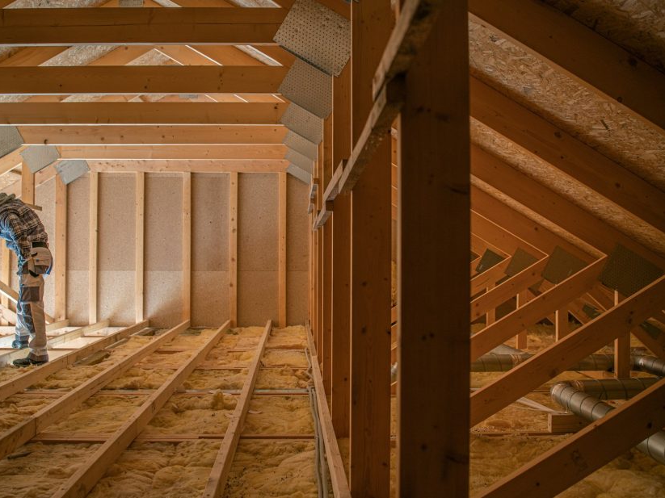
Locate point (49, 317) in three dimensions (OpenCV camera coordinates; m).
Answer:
(-3.88, 0.94, 6.46)

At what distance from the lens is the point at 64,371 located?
3.81 metres

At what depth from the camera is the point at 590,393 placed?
3.07 meters

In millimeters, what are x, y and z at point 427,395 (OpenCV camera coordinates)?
(173, 271, 904)

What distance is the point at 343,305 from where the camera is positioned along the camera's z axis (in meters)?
2.28

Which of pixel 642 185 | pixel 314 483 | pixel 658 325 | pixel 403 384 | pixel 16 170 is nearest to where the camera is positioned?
pixel 403 384

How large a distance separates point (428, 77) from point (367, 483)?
1342mm

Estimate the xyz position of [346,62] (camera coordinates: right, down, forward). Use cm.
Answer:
(7, -93, 243)

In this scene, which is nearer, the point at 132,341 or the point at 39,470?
the point at 39,470

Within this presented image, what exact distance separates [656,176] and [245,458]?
96.8 inches

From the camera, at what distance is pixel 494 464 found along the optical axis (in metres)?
2.37

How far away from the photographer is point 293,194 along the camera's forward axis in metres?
7.01

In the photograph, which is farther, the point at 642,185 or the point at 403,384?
the point at 642,185

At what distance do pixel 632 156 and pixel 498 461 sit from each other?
5.36 feet

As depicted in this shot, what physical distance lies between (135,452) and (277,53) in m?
3.07

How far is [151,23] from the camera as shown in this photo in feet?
9.19

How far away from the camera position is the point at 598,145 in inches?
101

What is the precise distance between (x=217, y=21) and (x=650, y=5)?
2150 mm

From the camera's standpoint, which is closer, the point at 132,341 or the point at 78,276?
the point at 132,341

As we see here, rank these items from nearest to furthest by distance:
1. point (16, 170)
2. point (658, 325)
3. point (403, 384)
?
point (403, 384) → point (658, 325) → point (16, 170)

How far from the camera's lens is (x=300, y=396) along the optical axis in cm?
335

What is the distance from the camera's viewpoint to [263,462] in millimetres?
2306

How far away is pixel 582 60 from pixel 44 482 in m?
2.75
